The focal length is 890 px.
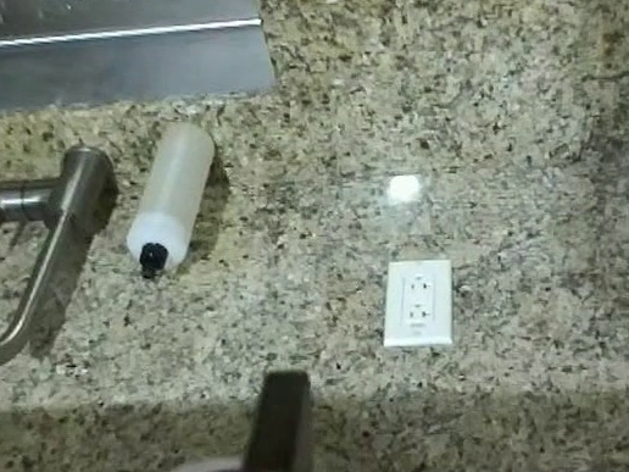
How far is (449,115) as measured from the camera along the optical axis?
40.83 inches

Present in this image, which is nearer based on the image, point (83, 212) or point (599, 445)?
point (599, 445)

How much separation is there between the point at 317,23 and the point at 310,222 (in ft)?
0.73

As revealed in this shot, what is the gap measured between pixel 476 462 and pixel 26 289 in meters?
0.52

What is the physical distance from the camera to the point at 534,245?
3.151 feet

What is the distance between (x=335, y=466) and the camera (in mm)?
820

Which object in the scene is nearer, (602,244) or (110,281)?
(602,244)

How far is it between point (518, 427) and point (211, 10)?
2.206 ft

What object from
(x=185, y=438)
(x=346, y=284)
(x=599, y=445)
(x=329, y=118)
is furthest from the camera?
(x=329, y=118)

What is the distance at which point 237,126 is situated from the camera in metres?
1.09

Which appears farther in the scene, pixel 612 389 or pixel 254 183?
pixel 254 183

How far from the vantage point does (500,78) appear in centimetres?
99.5

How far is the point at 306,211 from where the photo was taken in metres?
1.07

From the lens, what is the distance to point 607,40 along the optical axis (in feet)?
3.10

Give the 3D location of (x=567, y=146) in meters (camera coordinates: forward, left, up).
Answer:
(1.043, -0.298, 0.105)

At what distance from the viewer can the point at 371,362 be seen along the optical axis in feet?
2.94

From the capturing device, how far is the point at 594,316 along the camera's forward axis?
876 millimetres

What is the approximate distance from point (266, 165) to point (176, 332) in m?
0.26

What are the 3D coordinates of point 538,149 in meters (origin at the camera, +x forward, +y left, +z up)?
(1.052, -0.265, 0.102)

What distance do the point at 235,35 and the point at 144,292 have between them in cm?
35.7

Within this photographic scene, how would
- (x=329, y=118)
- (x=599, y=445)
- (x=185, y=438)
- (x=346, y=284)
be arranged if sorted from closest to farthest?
(x=599, y=445)
(x=185, y=438)
(x=346, y=284)
(x=329, y=118)

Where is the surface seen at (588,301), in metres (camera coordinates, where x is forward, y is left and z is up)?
(0.892, -0.280, -0.067)

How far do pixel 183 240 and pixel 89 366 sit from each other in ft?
0.55
